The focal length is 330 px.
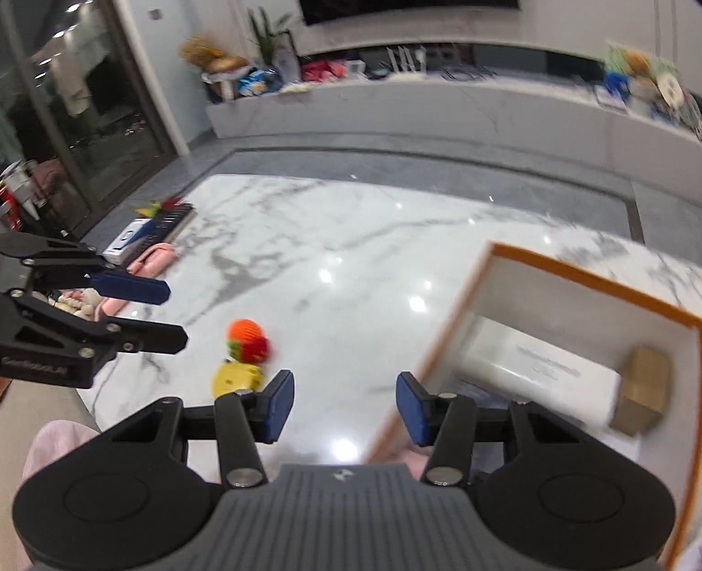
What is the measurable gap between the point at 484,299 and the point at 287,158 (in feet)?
5.381

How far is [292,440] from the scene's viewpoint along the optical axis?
11.61 inches

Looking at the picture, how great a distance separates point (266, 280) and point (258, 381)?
0.166 m

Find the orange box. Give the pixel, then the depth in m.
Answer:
[579, 309], 0.240 m

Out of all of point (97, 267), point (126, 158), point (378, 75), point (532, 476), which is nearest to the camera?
point (532, 476)

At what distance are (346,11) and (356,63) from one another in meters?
0.339

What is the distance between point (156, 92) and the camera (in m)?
1.849

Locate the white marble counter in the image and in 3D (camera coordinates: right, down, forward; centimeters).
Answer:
(351, 263), at (0.1, -2.8, 44.5)

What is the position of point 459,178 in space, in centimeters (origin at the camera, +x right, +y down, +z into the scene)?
(42.8, -42.2, 125.6)

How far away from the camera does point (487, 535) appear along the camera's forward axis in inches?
1.51

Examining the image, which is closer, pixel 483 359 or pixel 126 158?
pixel 483 359

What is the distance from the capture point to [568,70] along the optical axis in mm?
1130

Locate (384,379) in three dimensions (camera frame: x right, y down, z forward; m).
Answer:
(0.033, 0.091, 0.322)

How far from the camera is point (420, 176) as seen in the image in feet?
4.313

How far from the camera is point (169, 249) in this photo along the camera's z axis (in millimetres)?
542

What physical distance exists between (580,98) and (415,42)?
86.4 centimetres

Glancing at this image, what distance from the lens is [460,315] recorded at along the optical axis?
23.7 cm

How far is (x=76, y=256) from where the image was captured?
0.631 ft
